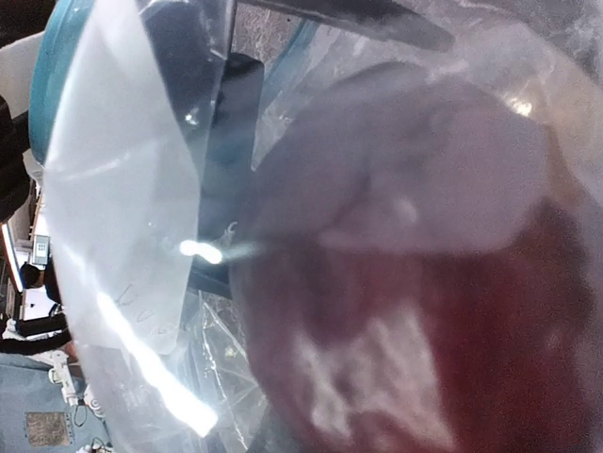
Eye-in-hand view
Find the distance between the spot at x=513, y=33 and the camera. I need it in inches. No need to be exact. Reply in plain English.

The estimated depth of the spot at x=513, y=33 from the camera is 3 in.

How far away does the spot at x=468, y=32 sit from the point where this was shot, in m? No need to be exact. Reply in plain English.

In this image, the depth of the spot at x=468, y=32 is roughly 0.09 m.

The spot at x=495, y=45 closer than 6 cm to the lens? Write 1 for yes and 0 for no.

0

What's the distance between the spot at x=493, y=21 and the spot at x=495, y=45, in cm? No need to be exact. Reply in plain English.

The spot at x=495, y=45 lies at a distance from the spot at x=493, y=21 of about 1 cm.

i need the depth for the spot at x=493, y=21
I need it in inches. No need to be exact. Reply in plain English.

The distance between the lens and the spot at x=493, y=21 is 3 in.

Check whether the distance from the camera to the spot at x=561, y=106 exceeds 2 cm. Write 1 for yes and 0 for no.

1

